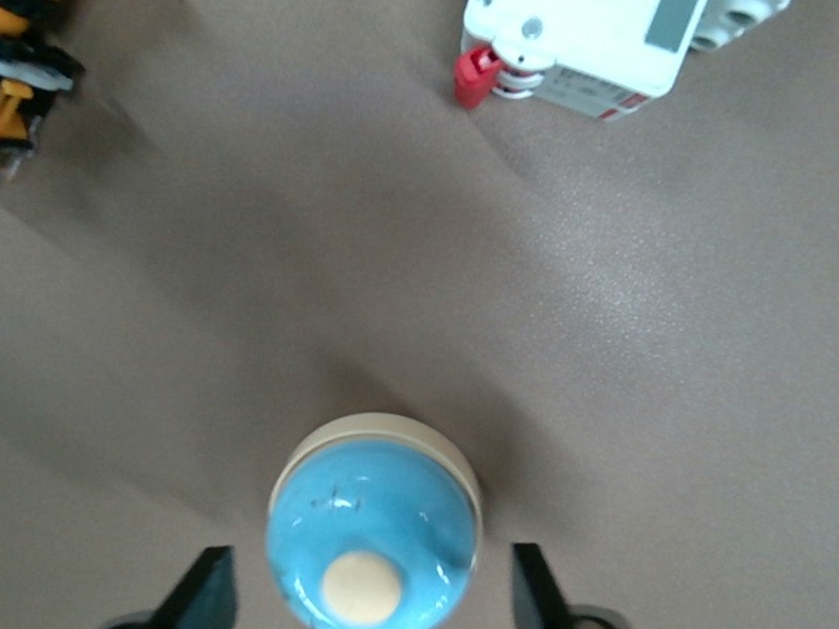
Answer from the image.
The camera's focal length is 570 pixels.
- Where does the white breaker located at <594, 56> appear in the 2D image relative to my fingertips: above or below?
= above
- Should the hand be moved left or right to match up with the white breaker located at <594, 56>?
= right
